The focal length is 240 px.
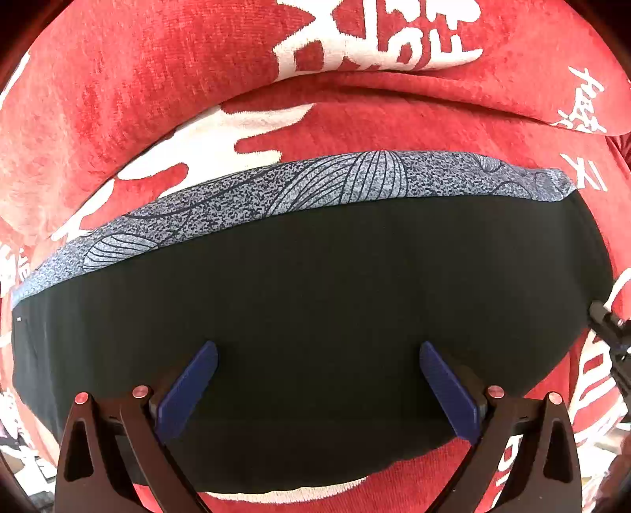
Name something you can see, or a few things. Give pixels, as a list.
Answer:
- red blanket [118, 99]

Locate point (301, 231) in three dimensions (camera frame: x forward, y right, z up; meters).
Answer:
(0.132, -0.009, 0.021)

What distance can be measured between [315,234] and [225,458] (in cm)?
13.6

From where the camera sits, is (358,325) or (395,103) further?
(395,103)

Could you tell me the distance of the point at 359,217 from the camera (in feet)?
0.437

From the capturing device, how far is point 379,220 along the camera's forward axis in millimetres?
132

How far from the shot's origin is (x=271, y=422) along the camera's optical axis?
0.105 meters

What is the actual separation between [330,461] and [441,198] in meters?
0.164

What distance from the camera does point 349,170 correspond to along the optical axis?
0.426 feet

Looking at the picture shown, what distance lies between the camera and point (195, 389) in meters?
0.084

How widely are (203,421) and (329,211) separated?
0.138 meters

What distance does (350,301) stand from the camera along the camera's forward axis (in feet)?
0.395

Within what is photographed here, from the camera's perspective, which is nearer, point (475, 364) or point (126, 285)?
point (475, 364)

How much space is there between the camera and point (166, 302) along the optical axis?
4.95 inches

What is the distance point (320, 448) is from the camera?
0.325 feet

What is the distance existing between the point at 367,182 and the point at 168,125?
0.159m

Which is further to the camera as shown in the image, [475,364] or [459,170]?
[459,170]

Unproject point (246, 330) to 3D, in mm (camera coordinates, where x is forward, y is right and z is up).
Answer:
(119, -36, -31)
